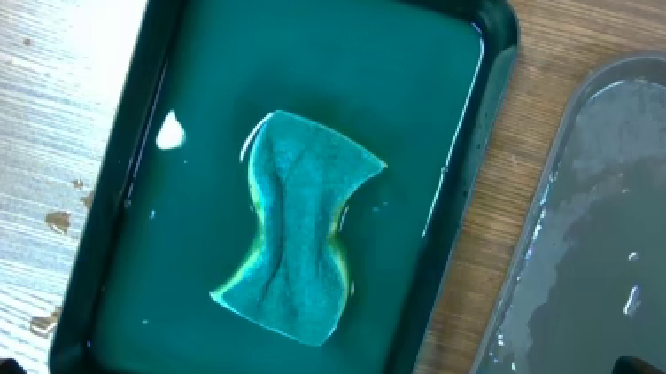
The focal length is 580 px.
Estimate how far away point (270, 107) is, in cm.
33.3
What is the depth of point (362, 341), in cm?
33.8
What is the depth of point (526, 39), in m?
0.332
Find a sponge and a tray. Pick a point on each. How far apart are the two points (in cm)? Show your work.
Sponge: at (286, 291), depth ~ 30.9 cm
Tray: at (296, 25), depth ~ 32.9 cm
Offset across the image ~ 14.8 cm
Depth offset = 32.9 - 30.9 = 2.0 cm
Straight-line distance = sqrt(offset across the image**2 + depth offset**2) = sqrt(14.8**2 + 2.0**2) = 14.9 cm
